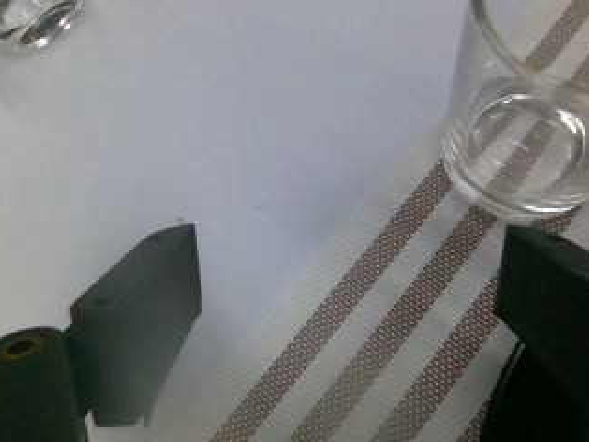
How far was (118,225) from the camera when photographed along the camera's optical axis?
19.6 cm

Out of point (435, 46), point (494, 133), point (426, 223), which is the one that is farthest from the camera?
point (435, 46)

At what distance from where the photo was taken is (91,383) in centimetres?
6.8

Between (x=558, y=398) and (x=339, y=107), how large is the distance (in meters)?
0.146

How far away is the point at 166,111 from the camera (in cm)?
21.4

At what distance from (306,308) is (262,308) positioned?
1.9 centimetres

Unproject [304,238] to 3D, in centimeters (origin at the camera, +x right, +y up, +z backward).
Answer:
(0.5, -0.8, -17.5)

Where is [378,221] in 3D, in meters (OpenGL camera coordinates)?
(0.036, 0.000, -0.171)

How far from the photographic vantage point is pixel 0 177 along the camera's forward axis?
8.71 inches

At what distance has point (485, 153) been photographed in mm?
129

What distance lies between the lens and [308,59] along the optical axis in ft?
0.676

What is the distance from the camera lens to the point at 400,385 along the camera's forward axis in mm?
148

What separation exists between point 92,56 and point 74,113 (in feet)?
0.127

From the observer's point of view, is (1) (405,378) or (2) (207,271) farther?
(2) (207,271)

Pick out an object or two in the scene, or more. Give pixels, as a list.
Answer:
- clear glass (558, 118)

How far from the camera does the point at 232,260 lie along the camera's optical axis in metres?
0.179

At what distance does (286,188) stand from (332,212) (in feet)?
0.081

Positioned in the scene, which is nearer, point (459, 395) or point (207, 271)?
point (459, 395)
